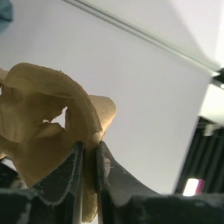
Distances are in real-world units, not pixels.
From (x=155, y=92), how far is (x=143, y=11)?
12.98 inches

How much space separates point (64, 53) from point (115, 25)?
245 millimetres

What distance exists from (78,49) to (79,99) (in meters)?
0.848

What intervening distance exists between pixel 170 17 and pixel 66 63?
42.5 centimetres

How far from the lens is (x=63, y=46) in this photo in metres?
0.917

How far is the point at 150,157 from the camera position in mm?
994

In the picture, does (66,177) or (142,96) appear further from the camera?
(142,96)

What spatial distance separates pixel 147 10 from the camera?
2.853 ft

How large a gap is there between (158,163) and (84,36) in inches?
24.11

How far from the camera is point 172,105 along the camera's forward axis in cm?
102.5

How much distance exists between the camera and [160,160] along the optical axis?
3.299 feet

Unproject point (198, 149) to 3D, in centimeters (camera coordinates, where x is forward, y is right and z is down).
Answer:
(257.1, 92.2, 40.6)

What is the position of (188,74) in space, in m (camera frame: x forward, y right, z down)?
(1.048, 0.330, -0.166)

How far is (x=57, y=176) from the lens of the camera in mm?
84

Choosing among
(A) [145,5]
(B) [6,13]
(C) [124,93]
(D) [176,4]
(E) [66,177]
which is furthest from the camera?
(C) [124,93]

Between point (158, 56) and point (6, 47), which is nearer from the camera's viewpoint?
point (6, 47)

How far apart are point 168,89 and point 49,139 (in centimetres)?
91.1

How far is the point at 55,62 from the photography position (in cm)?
90.7

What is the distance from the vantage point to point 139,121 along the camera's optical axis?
3.237ft

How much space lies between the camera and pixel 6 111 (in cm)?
16.3

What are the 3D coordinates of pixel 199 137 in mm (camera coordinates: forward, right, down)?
(2569, 931, 273)

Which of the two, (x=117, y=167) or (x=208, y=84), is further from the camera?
(x=208, y=84)

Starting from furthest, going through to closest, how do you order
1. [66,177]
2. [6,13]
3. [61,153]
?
[6,13], [61,153], [66,177]
